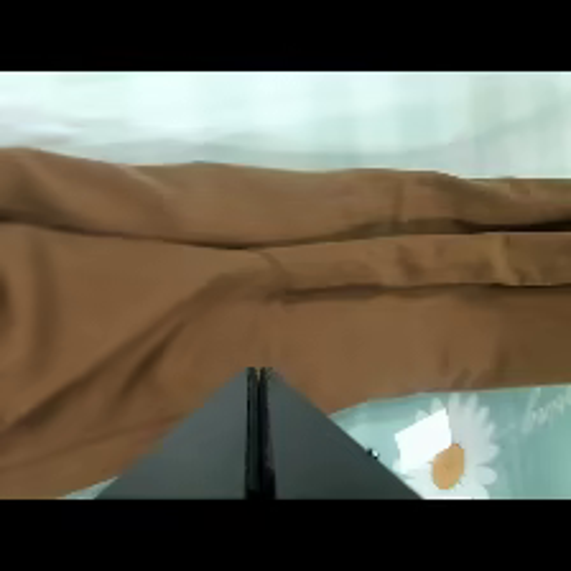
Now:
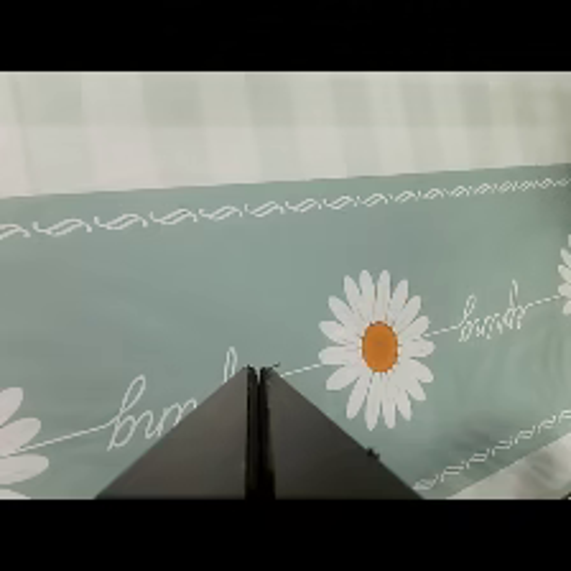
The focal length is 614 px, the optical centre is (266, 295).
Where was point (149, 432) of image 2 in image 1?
out of view
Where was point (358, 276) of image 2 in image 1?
[429, 405]
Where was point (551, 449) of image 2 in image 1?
out of view
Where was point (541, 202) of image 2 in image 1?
out of view
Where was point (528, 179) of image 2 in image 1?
out of view
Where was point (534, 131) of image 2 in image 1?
out of view
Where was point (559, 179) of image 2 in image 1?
out of view
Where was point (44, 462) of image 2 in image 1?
out of view
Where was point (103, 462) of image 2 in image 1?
out of view
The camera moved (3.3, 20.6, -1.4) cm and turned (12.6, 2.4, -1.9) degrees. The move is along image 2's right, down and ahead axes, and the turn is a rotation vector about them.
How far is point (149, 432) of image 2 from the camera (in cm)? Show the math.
Match in image 1: out of view, so can't triangulate
Estimated depth: about 35.7 cm
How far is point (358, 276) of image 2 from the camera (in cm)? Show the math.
Match in image 1: (429, 405)
Lens distortion: small
Corrected for the turn = (429, 405) rotated by (-12.6, -2.4, 1.9) degrees = (405, 556)
Shift in y = 556 - 276 = 280 px
Pixels from centre = 556 - 295 = 261 px
Depth = (focal length * move down - pixels from centre * move ahead) / shift = (614 * 20.6 - 261 * (-1.4)) / 280 = (12648.4 - (-365.4)) / 280 = 13013.8 / 280 = 46.5 cm
